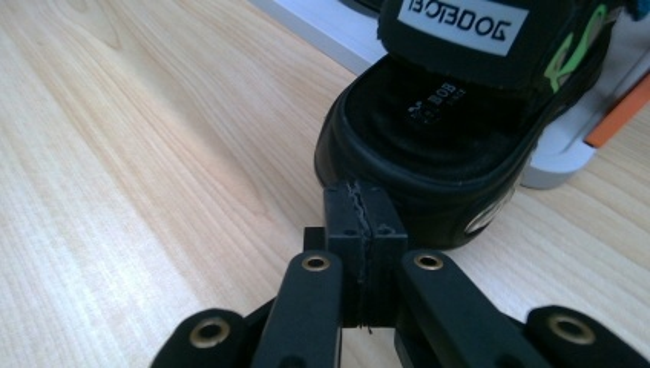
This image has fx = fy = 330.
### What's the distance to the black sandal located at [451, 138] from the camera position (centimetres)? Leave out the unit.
9.3

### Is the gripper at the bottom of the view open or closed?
Closed

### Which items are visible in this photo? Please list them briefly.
Black shoe, gripper, wood-grain surface, white object, orange piece

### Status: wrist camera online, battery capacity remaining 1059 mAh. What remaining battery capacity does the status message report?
The status message reports a remaining battery capacity of 1059 mAh.

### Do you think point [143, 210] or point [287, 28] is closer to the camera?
point [143, 210]

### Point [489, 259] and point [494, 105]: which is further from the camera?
point [489, 259]

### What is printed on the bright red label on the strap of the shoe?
The label on the strap is not red; it is white or light grey with dark lettering.

